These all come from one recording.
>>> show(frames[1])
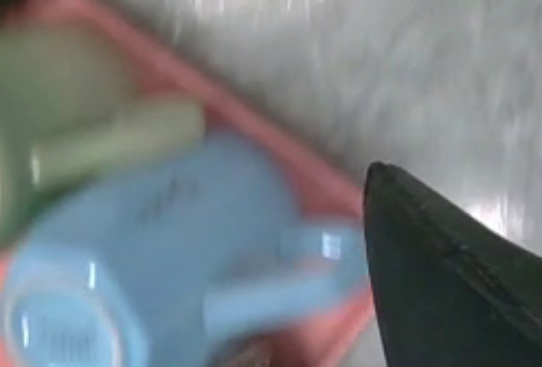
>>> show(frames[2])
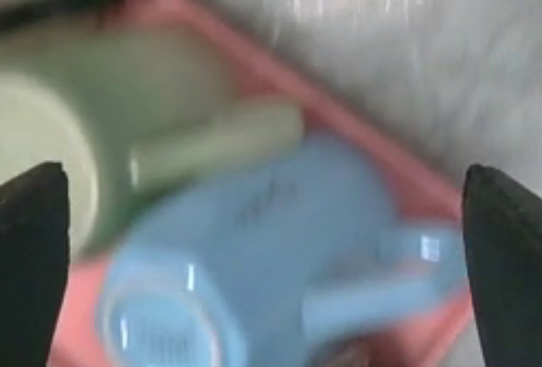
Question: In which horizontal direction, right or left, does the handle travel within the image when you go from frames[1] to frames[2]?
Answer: right

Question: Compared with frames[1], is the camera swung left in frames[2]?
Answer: yes

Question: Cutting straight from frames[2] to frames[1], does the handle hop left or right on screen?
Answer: left

